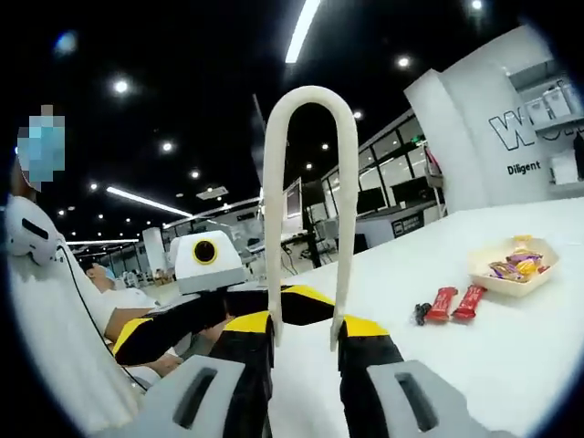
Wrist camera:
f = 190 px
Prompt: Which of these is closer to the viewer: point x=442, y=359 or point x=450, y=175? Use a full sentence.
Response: Measured from the camera, the closer of point x=442, y=359 and point x=450, y=175 is point x=442, y=359.

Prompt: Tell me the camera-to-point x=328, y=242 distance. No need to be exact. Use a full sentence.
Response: Point x=328, y=242 sits 442 cm from the camera.

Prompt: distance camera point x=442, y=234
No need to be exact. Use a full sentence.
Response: Seen from the camera, point x=442, y=234 lies at a depth of 61 cm.

